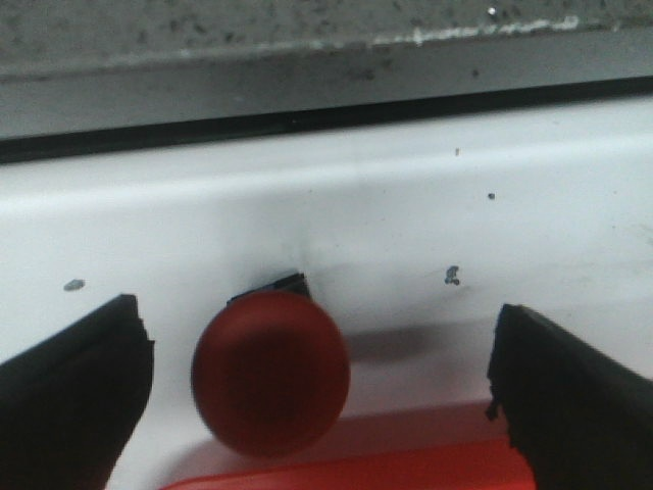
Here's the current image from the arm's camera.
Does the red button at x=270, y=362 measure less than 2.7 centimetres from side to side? no
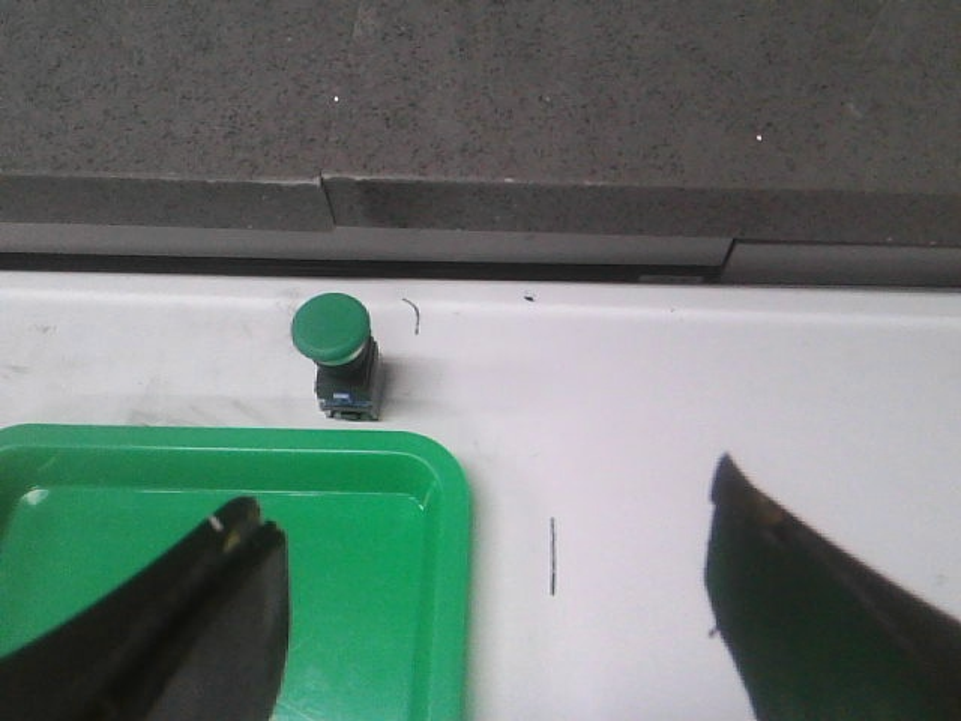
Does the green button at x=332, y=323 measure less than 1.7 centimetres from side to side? no
